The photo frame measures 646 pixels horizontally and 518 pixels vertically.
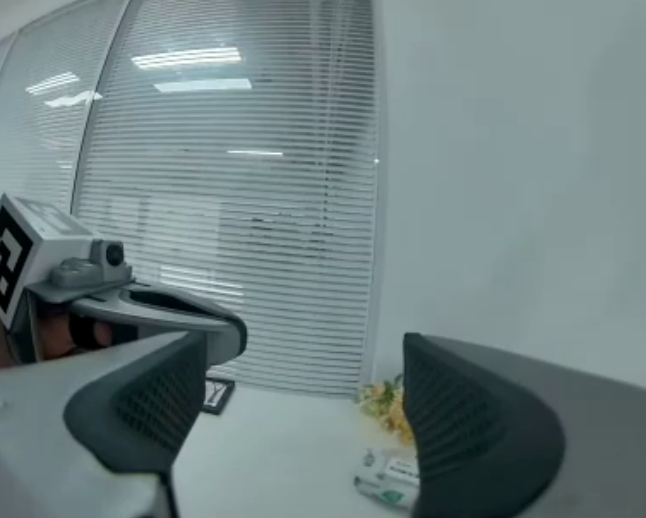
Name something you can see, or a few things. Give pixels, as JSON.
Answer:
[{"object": "pack", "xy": [384, 479]}]

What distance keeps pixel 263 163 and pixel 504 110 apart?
2.662ft

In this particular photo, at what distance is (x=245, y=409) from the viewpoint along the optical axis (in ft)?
2.263

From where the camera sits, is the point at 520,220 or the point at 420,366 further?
the point at 520,220

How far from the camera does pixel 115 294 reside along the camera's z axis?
145 millimetres

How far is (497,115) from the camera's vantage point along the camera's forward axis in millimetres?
674

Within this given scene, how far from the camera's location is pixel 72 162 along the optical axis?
2.325 ft

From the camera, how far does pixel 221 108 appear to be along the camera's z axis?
72.3 centimetres

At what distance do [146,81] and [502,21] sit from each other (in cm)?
138.9

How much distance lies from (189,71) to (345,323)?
1025 millimetres

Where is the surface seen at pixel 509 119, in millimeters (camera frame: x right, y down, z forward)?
(620, -419, 671)

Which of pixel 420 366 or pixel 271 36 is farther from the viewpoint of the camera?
pixel 271 36

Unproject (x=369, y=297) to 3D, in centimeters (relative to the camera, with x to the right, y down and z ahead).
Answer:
(13.8, 11.7, 78.9)

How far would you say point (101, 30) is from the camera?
65.2 cm

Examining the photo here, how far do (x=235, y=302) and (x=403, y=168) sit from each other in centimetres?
65.3

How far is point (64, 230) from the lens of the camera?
13.4cm

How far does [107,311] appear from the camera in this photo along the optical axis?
11.6 cm

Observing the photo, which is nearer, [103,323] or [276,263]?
[103,323]
